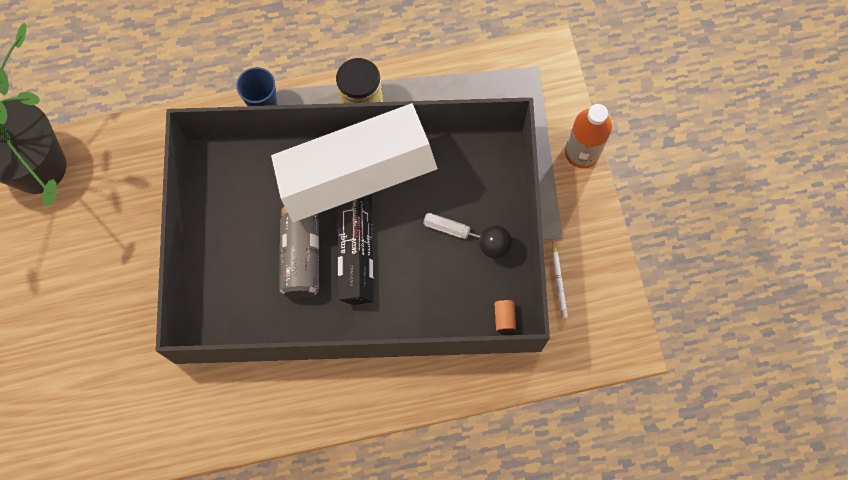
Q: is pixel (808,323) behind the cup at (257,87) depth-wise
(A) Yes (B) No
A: A
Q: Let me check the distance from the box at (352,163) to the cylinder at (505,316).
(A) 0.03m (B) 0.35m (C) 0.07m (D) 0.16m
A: B
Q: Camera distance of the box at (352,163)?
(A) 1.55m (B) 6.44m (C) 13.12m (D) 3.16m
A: A
